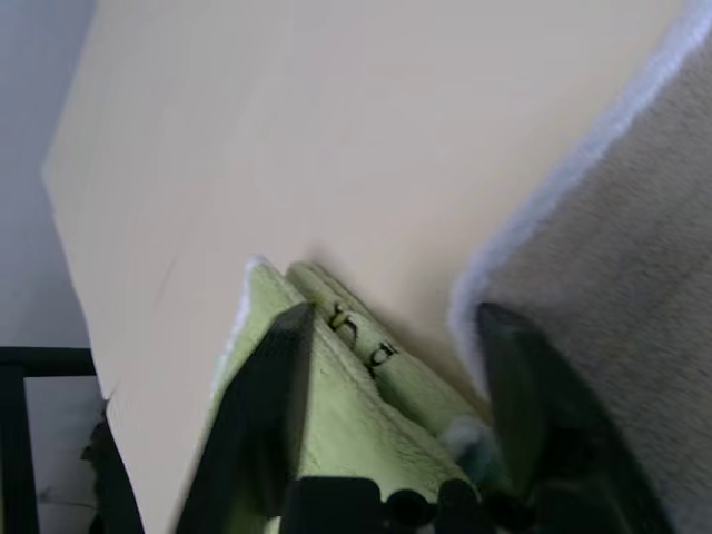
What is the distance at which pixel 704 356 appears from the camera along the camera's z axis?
0.127 metres

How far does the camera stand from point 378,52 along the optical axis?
0.824 feet

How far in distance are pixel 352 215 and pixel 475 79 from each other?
92 mm

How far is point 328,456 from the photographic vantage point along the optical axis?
0.549 feet

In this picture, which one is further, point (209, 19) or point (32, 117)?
point (32, 117)

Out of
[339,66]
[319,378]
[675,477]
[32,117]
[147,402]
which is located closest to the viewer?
[675,477]

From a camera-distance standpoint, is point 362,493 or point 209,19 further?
point 209,19

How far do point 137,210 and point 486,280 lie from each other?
1.326ft

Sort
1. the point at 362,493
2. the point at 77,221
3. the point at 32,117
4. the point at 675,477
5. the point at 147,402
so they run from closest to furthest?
the point at 362,493
the point at 675,477
the point at 147,402
the point at 77,221
the point at 32,117

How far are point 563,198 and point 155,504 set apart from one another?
35.7 centimetres

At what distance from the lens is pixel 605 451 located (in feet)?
0.230

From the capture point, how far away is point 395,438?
0.490 feet

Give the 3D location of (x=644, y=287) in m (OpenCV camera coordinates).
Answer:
(0.091, 0.004, 0.138)

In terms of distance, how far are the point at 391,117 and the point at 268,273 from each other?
0.108 metres

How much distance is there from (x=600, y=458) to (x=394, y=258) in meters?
0.157

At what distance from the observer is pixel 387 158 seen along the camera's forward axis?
0.767 ft

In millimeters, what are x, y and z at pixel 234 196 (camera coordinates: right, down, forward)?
(-92, -59, 336)

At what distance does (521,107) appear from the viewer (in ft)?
0.610

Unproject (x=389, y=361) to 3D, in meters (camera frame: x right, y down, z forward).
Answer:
(0.014, 0.036, 0.179)

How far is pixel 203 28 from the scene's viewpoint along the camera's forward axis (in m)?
0.419

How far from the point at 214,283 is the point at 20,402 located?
0.744m

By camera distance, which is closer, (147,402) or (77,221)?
(147,402)

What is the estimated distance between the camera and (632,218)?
0.471 feet
